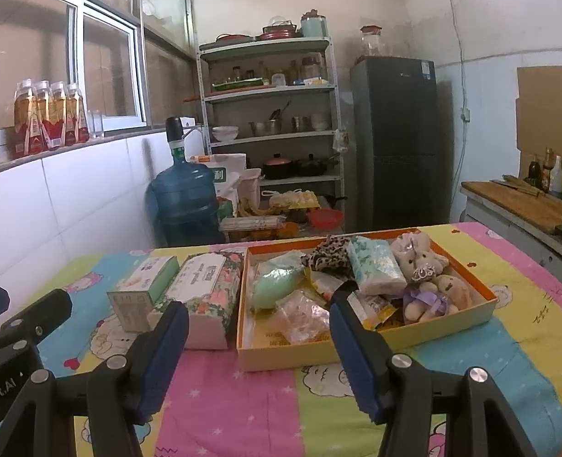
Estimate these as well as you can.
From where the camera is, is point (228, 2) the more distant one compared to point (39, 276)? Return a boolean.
true
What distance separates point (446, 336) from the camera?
Maybe 26cm.
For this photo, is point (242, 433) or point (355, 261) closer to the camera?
Point (242, 433) is in front.
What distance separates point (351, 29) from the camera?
It's 196cm away.
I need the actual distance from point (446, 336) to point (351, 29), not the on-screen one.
It comes to 256cm.
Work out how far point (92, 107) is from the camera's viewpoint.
Close to 79cm.
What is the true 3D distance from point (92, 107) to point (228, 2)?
Just about 189cm.
